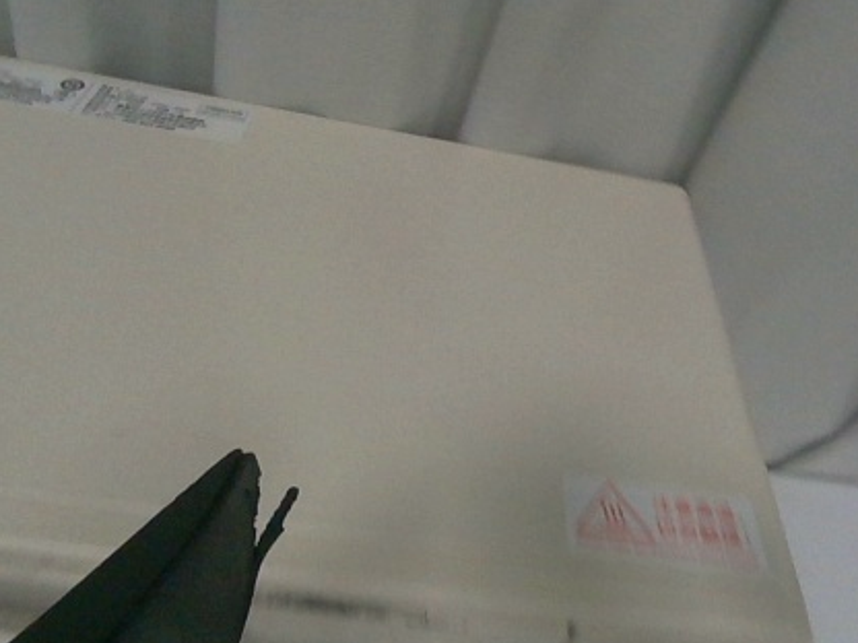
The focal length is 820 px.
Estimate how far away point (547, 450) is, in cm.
22.9
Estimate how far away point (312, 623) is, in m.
0.190
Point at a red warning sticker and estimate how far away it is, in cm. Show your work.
Pixel: (667, 518)
Edge pixels: (565, 510), (762, 544)
Span in the image = sqrt((762 - 565)^2 + (544 - 510)^2) = 200 px
Physical span: about 5.5 cm
Depth = focal length * physical span / span in the image = 820 * 5.5 / 200 = 22.6 cm
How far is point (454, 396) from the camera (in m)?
0.237
